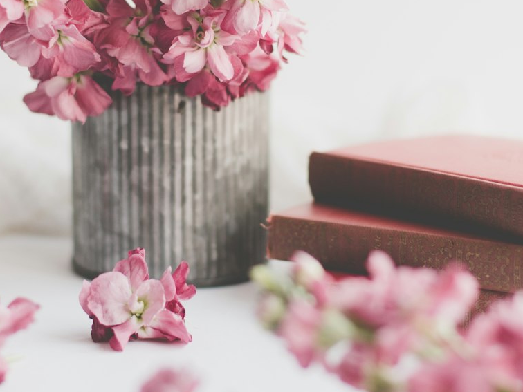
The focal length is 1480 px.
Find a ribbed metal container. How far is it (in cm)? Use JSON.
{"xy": [172, 184], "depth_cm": 75.3}
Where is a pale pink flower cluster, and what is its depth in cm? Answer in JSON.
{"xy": [137, 303], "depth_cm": 66.1}
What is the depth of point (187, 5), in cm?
68.4
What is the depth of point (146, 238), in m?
0.754
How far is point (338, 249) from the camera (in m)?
0.725
